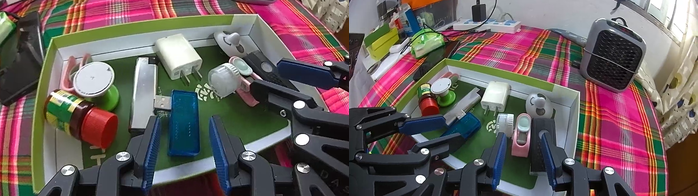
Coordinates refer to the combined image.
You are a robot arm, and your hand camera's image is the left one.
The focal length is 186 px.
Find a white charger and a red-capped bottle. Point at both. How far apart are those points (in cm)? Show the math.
White charger: at (177, 56), depth ≈ 16.9 cm
Red-capped bottle: at (78, 115), depth ≈ 11.0 cm
Offset across the image ≈ 7.9 cm
Depth offset = 16.9 - 11.0 = 5.9 cm
Straight-line distance = √(offset across the image² + depth offset²) = √(7.9² + 5.9²) = 9.9 cm
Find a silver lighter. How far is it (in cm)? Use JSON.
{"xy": [142, 94], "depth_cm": 15.1}
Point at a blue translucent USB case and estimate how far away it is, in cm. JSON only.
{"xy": [184, 139], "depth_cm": 12.5}
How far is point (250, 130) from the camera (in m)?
0.15
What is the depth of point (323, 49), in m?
0.25
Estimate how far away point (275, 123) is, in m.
0.16
